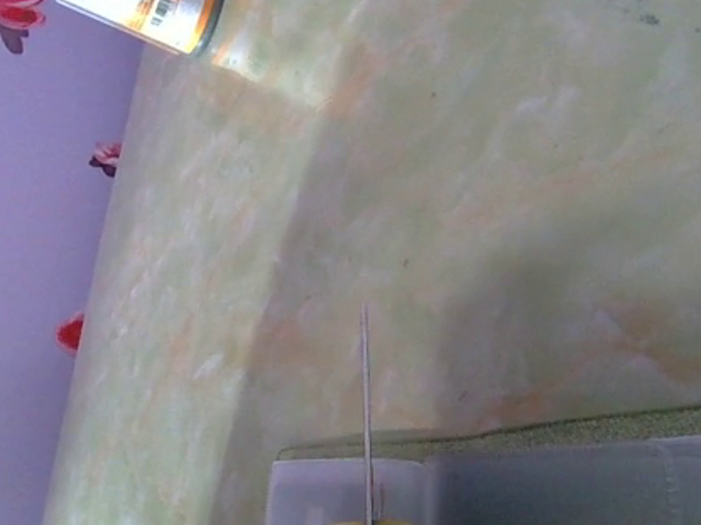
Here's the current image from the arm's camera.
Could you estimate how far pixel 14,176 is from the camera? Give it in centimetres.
About 60.4 cm
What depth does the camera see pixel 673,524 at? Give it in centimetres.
About 9.3 cm
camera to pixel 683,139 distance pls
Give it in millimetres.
About 114 mm
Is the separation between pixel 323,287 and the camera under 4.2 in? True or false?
False
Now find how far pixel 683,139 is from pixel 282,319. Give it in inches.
About 5.7 in
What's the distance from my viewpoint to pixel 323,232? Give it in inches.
About 8.6 in
